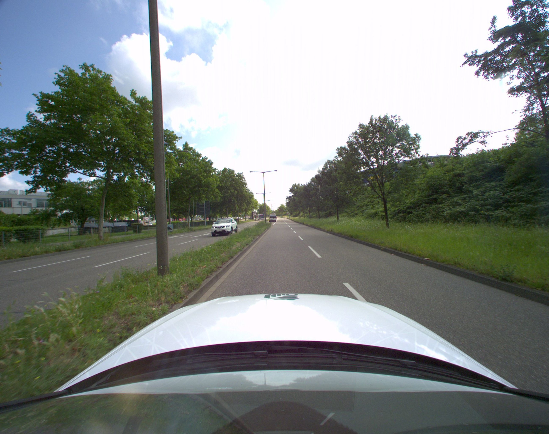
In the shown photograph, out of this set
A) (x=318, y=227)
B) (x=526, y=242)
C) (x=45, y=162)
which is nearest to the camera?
(x=526, y=242)

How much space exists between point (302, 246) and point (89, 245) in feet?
46.5

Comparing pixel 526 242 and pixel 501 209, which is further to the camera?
pixel 501 209

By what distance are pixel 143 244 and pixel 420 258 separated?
16.1 metres

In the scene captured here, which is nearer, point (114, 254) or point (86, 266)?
point (86, 266)

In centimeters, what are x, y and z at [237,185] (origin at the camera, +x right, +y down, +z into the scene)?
(-1073, -787, 5468)

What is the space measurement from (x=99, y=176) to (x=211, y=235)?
11.3m

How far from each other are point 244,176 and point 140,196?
37.2m

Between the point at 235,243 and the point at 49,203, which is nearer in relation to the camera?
the point at 235,243

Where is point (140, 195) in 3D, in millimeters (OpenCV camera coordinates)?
(-14256, -2108, 21306)

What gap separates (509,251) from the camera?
20.8 feet

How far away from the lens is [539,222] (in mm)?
9058

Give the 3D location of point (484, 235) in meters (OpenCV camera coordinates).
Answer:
(8.26, 0.80, 8.24)

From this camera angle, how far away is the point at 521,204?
9987 millimetres

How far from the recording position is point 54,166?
50.4ft

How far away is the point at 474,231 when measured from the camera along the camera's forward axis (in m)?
9.03

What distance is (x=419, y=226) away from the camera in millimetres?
13751

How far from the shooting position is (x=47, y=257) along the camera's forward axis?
10976 mm

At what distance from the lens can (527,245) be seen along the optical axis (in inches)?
261

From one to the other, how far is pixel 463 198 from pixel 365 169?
23.8 feet

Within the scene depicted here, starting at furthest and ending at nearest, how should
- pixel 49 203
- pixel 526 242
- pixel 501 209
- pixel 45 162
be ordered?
pixel 49 203 > pixel 45 162 > pixel 501 209 > pixel 526 242

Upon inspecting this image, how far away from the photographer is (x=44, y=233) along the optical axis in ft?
66.9

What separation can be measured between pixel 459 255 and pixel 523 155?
11.6 m
